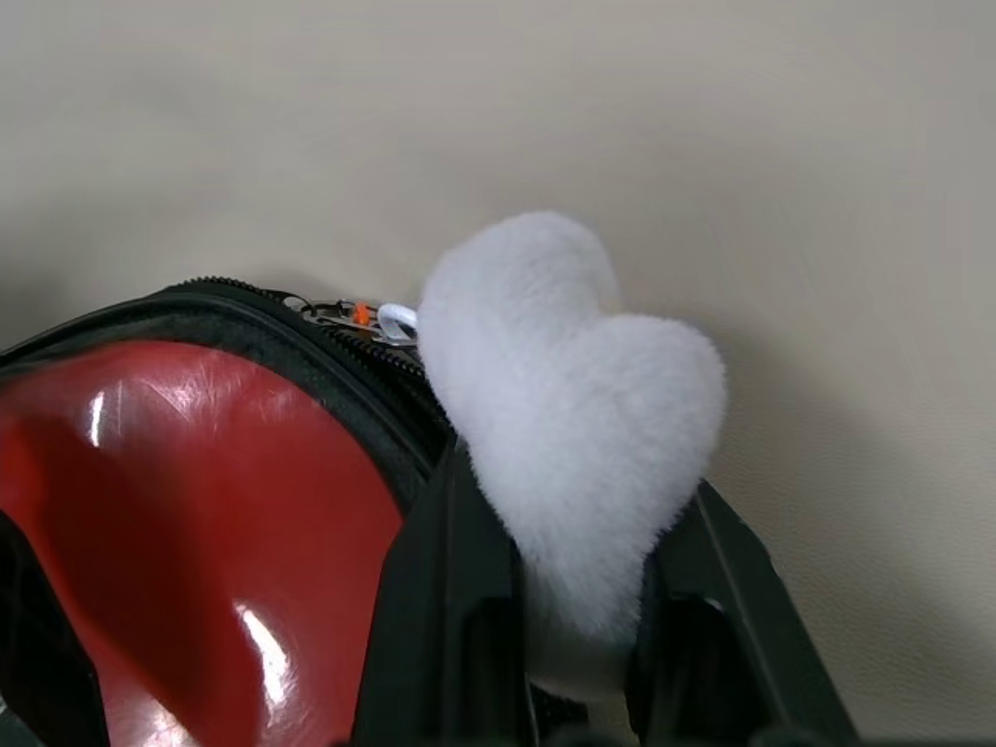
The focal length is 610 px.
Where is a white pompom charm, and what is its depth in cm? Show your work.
Location: (568, 382)
Opposite edges: (480, 484), (727, 398)
Size in pixels = sqrt((727 - 480)**2 + (484 - 398)**2) = 262 px
Real size ~ 2.8 cm
Distance from the camera = focal length * real size / size in pixels = 610 * 2.8 / 262 = 6.5 cm
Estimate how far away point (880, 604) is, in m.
0.102
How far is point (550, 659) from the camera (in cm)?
6.3
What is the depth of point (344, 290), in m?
0.148
